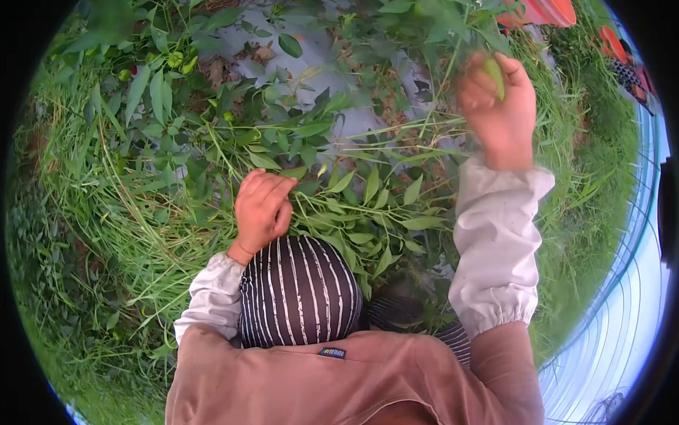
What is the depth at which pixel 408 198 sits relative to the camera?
0.42 meters

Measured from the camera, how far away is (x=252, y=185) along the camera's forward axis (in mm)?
302

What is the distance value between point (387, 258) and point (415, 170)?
0.22 m

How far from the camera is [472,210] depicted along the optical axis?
236mm

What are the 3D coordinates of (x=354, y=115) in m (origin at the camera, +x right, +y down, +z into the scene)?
(0.035, -0.223, 0.474)

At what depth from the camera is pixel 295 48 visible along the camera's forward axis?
0.28 meters

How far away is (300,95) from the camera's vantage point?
1.427 ft

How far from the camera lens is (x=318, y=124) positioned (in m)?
0.30

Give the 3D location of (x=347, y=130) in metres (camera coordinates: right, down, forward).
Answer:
(0.019, -0.191, 0.487)

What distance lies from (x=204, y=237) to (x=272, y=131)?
301mm

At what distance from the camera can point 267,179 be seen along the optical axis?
0.30 meters

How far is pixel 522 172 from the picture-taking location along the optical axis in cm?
17.0

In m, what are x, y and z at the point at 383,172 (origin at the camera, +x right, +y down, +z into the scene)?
(0.098, -0.089, 0.486)

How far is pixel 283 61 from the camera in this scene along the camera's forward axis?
38.8 centimetres
